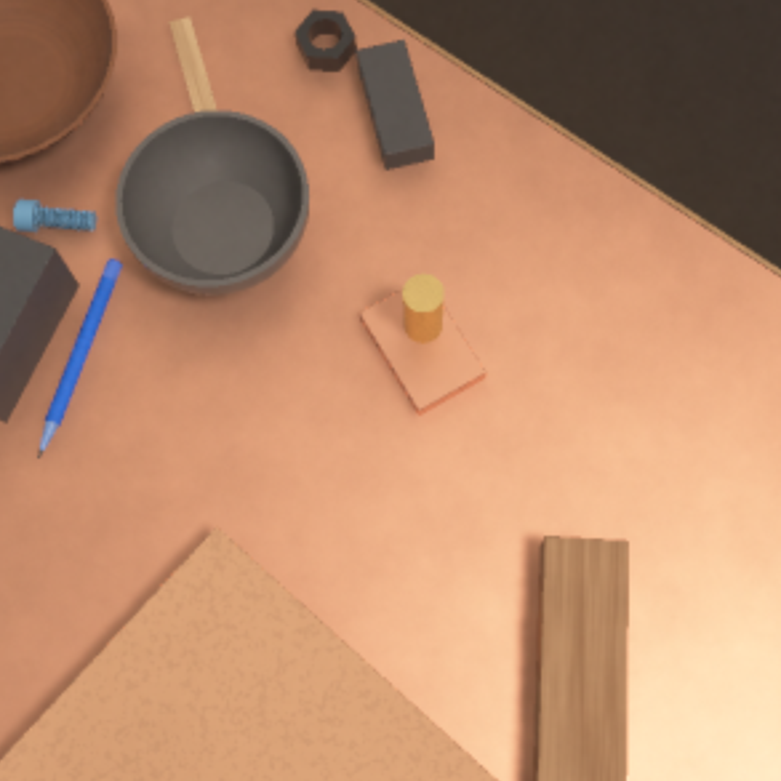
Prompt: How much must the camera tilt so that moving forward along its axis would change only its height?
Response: 16 deg

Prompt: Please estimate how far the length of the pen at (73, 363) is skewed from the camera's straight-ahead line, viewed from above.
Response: 20 deg

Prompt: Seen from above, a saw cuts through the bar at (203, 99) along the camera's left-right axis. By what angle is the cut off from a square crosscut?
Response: 13 deg

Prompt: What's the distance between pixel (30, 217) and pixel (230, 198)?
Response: 11.3 cm

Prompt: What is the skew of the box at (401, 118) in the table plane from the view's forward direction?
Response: 10 deg

